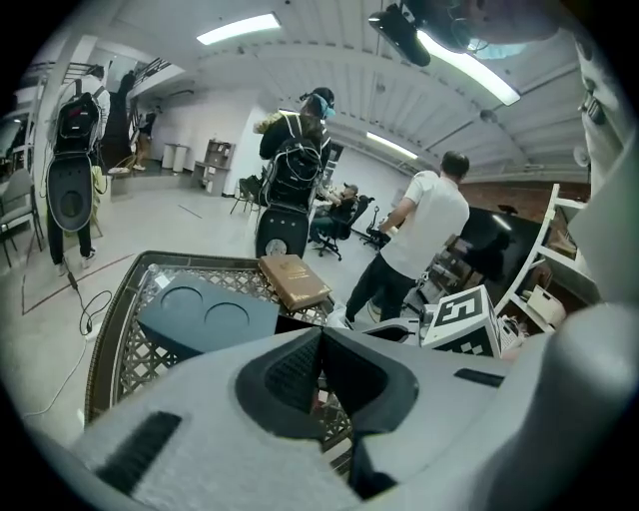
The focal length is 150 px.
Please report the distance between the lens and the box at <204, 318>. (Unit: metres)

approximately 0.21 metres

What's the range from the camera to the spot at pixel <269, 182>? (Unit: metres)

approximately 0.73 metres

Is the separation between the spot at pixel <327, 224> and the camera under 1 metre? Write 1 for yes and 0 for no.

0

I need to know which of the spot at pixel <349, 144> and the spot at pixel <235, 220> is farther from the camera.

the spot at pixel <349, 144>

